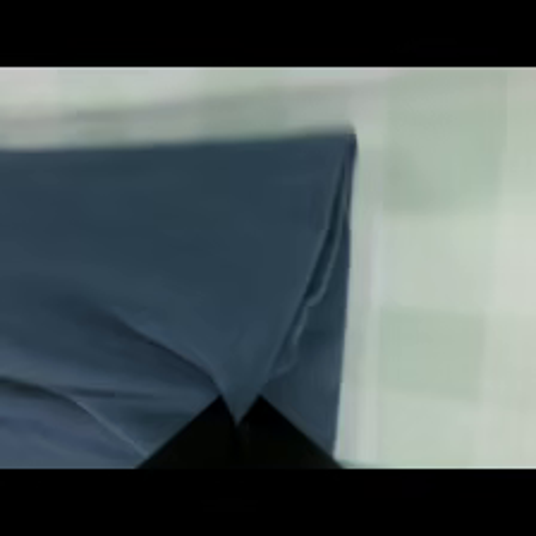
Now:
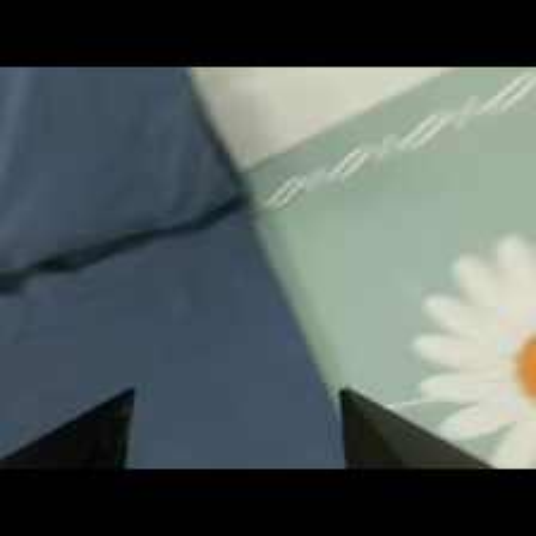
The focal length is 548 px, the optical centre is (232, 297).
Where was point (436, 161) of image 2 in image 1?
out of view
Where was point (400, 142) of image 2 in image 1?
out of view
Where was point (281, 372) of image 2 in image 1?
out of view
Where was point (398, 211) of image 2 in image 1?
out of view
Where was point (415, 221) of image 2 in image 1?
out of view
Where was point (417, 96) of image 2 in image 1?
out of view
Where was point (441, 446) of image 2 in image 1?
on the gripper
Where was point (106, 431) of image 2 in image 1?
on the gripper
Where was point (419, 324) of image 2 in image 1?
out of view
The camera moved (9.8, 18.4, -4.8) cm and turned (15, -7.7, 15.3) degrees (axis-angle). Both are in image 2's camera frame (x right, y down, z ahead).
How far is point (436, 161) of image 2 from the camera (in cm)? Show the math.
Same point in image 1: out of view, so can't triangulate
Depth ≈ 23.9 cm
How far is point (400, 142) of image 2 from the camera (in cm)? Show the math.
Same point in image 1: out of view, so can't triangulate
Depth ≈ 24.4 cm
